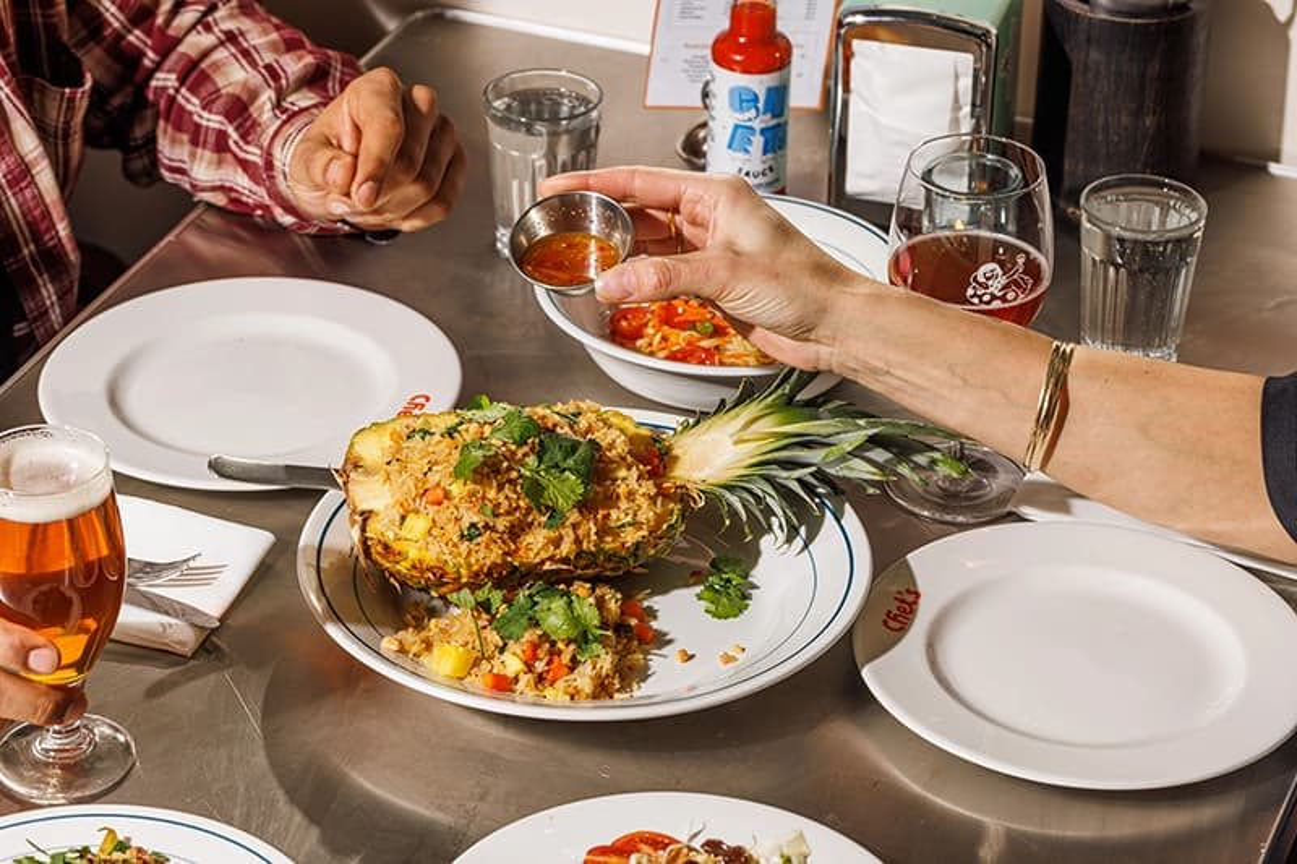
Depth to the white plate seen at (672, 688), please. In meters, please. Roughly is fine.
1.30 m
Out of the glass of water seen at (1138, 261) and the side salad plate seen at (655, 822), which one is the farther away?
The glass of water
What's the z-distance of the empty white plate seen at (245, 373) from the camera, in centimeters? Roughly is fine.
154 cm
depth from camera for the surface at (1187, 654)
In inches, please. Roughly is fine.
51 in
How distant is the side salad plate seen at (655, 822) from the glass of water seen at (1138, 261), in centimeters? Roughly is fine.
51 cm
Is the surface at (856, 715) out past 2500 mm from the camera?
No
